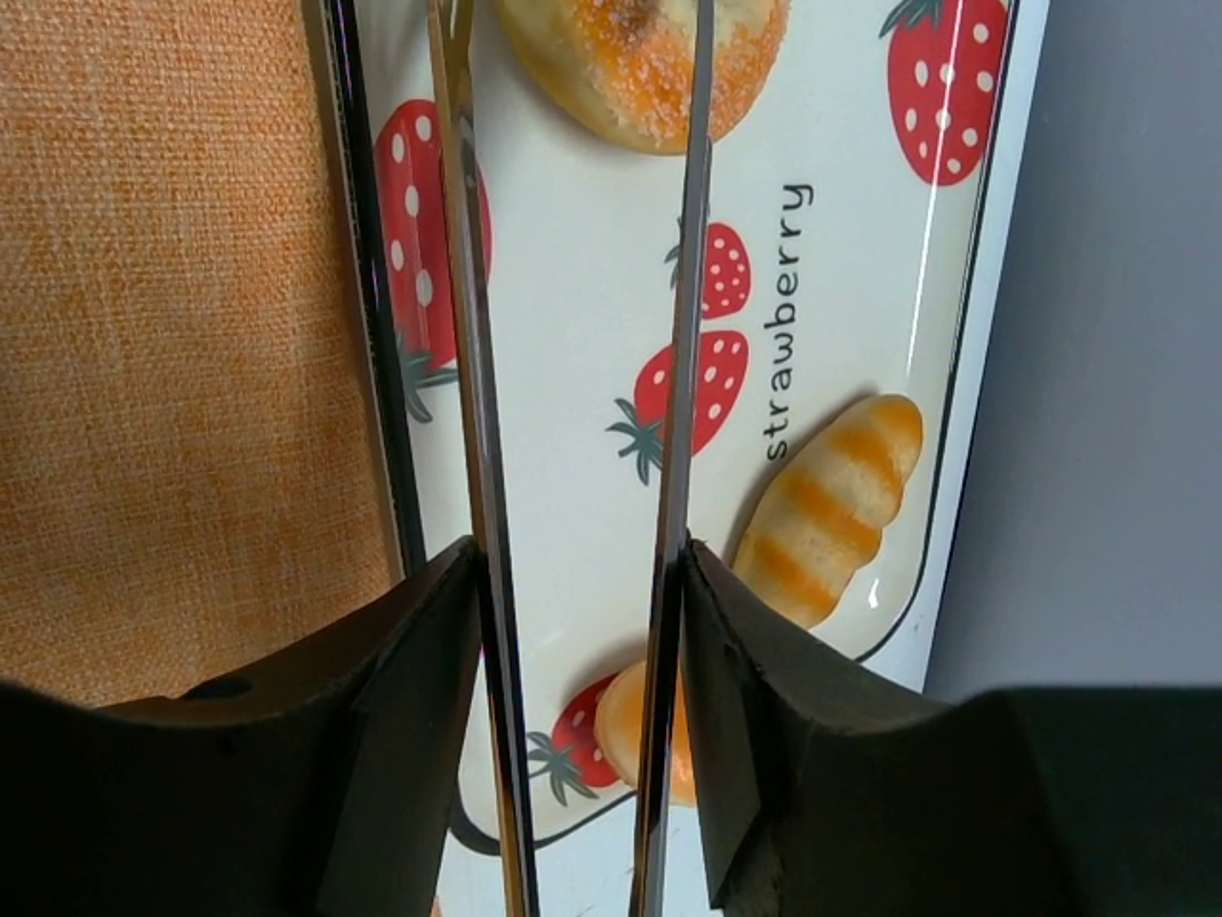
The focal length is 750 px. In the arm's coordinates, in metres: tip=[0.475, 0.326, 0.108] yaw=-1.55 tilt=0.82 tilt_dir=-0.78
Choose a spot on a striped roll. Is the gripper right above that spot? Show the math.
Striped roll: at (825, 499)
Where the gripper would land: (415, 449)
Gap right in the picture: about 0.152 m
Gap up in the picture: about -0.042 m
Picture right, in the arm's axes = (cos(yaw), sin(yaw)) = (cos(-1.55), sin(-1.55)) = (0.021, -1.000)
Picture up, in the arm's axes = (-sin(yaw), cos(yaw)) = (1.000, 0.021)
Move = gap right * picture right + gap up * picture up = 0.152 * (0.021, -1.000) + (-0.042) * (1.000, 0.021) = (-0.039, -0.153) m
Target = tip + move = (0.475, 0.326) + (-0.039, -0.153) = (0.436, 0.173) m
Length of the move = sqrt((-0.039)^2 + (-0.153)^2) = 0.158 m
Lined up (within 0.02 m)? 0.158 >= 0.02, so no
